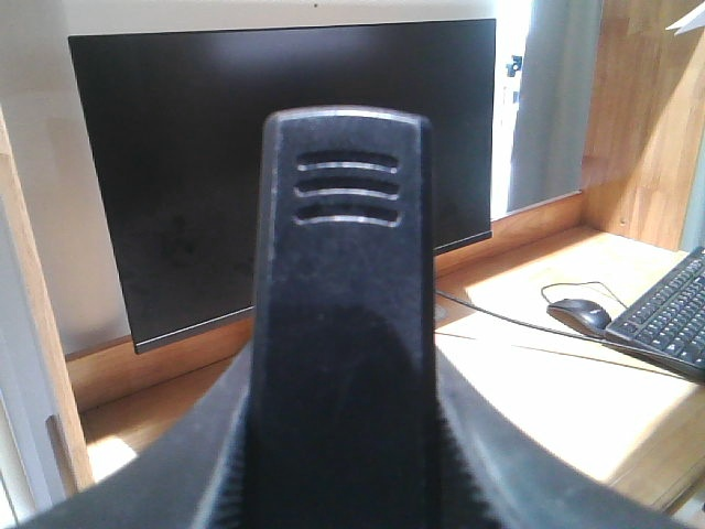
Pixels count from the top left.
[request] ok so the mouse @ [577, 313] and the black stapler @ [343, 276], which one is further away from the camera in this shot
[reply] the mouse
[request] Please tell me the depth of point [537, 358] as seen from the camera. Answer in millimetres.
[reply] approx. 784 mm
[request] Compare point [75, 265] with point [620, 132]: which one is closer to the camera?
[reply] point [75, 265]
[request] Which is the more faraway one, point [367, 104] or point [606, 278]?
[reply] point [606, 278]
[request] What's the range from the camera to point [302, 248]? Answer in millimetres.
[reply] approx. 100 mm
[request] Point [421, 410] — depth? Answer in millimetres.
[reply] approx. 86 mm
